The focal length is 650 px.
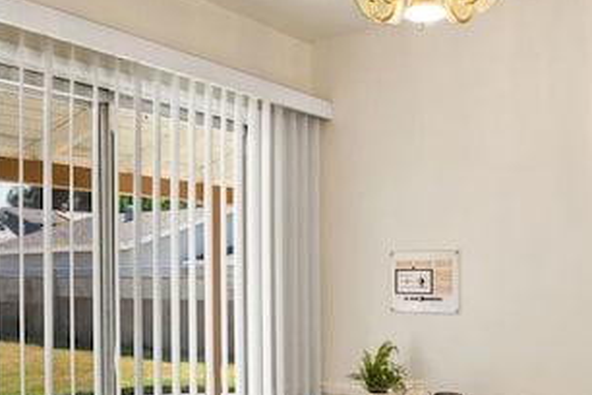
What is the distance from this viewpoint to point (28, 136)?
93.4 inches

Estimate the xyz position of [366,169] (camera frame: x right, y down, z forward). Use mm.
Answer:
(357, -136, 3259)

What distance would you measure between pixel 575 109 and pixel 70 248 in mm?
1989

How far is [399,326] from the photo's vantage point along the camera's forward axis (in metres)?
3.04

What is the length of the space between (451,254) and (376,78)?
3.15 feet

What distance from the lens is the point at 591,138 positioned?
2513mm

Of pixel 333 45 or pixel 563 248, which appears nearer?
pixel 563 248

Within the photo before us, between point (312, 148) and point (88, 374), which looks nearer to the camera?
point (88, 374)

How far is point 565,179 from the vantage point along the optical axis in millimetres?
2564

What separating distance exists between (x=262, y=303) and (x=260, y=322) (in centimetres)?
9

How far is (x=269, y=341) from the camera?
3080mm

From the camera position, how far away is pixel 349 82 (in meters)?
3.36

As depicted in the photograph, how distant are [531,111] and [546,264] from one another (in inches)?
25.5

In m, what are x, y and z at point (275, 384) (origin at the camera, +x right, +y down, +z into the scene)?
(-0.09, 0.89, 3.10)

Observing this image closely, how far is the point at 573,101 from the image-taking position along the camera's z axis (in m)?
2.57

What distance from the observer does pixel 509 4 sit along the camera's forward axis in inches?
110

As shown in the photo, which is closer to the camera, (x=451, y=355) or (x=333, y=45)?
(x=451, y=355)

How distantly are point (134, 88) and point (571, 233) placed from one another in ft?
5.92

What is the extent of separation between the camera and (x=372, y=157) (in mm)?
3243

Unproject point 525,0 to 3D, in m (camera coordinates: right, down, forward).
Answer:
(0.97, -0.83, 2.75)

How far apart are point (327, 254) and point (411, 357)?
70 centimetres
